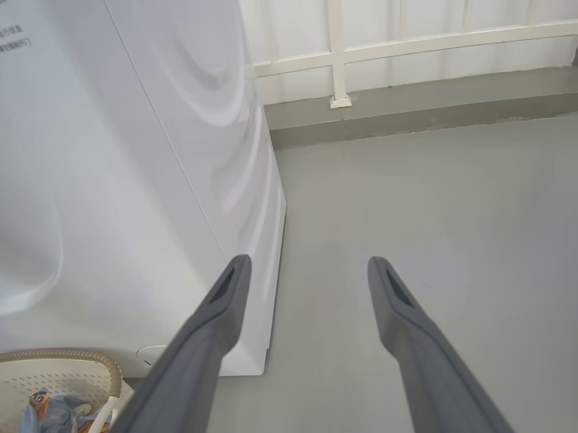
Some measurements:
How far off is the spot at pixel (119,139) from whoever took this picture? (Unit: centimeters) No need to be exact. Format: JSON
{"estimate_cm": 19}
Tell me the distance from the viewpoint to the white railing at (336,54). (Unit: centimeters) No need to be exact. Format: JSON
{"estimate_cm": 88}
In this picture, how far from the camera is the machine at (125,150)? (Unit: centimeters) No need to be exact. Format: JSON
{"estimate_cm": 19}
